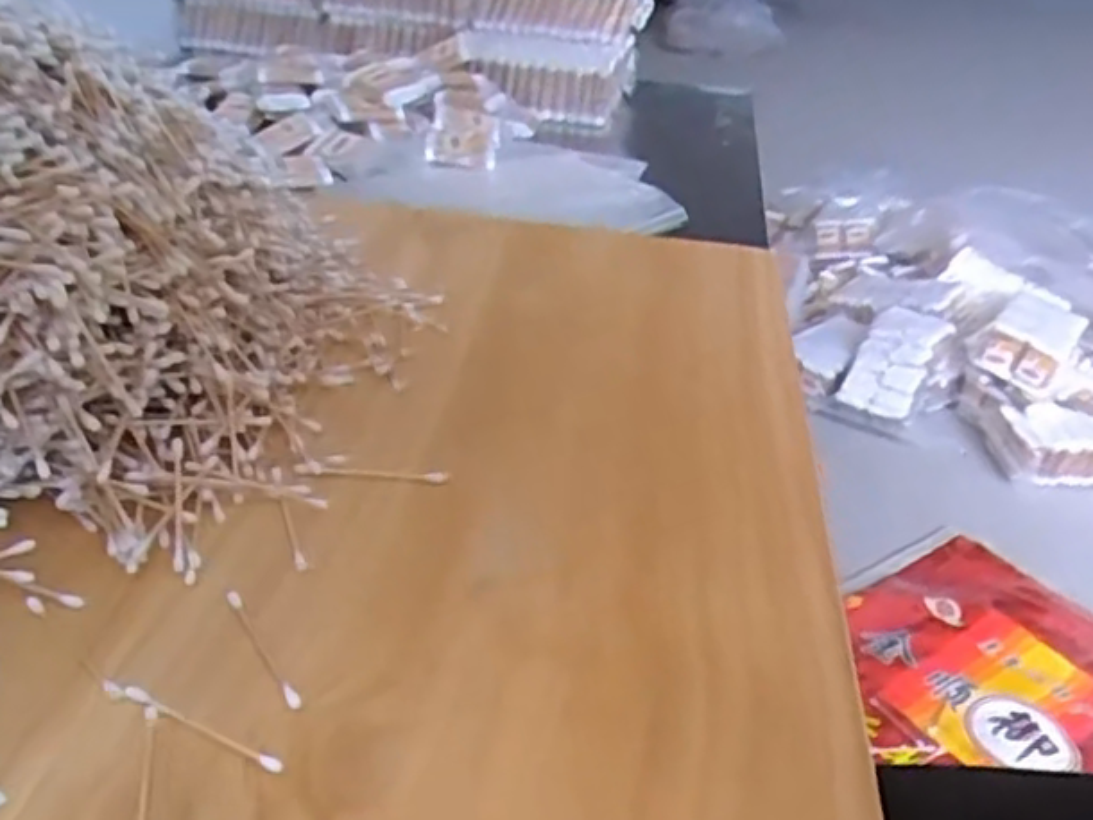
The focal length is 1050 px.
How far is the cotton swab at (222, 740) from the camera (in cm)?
37.6
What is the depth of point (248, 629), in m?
0.413
